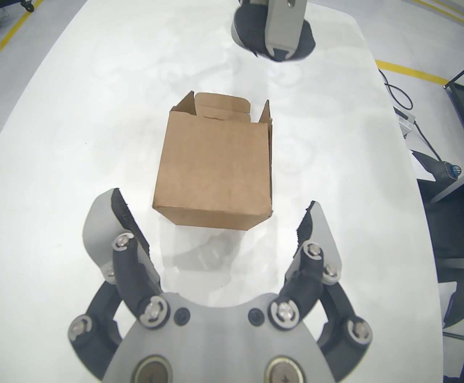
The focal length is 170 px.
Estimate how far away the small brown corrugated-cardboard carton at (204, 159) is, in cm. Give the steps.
Physical size ~ 8.1 cm
Edge pixels: (161, 156), (271, 166)
Size in pixels = sqrt((271 - 161)**2 + (166 - 156)**2) = 110 px
Depth = focal length * physical size / size in pixels = 170 * 8.1 / 110 = 12.5 cm
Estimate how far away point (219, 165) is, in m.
0.121
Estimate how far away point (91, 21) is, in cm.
28.2
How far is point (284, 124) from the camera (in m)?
0.246
